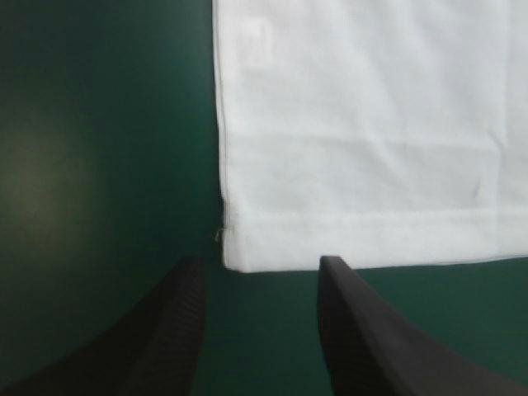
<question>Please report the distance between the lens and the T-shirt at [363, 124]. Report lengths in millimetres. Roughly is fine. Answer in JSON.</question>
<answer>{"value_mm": 181}</answer>
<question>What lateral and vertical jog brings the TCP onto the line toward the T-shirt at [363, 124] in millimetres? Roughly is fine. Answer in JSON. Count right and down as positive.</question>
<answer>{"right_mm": 44, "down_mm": -30}</answer>
